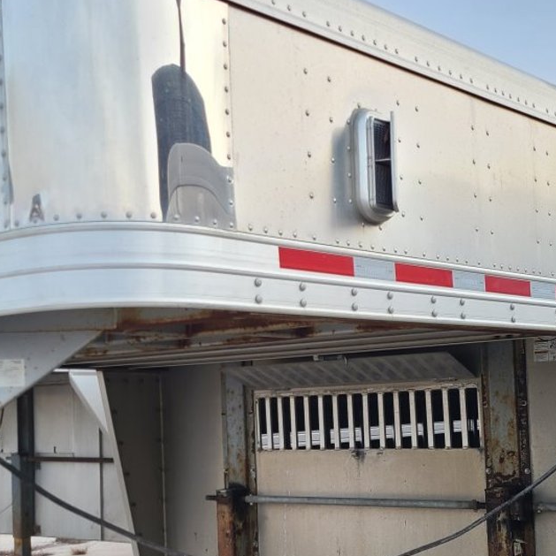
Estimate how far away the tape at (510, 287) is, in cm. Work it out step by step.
Edges: (484, 282), (530, 289)
Physical size ≈ 14.7 cm
Size in pixels = √((530 − 484)² + (289 − 282)²) = 47 px
Focal length ≈ 1000 px
Depth = focal length × physical size ÷ size in pixels = 1000 × 14.7 ÷ 47 = 312.8 cm
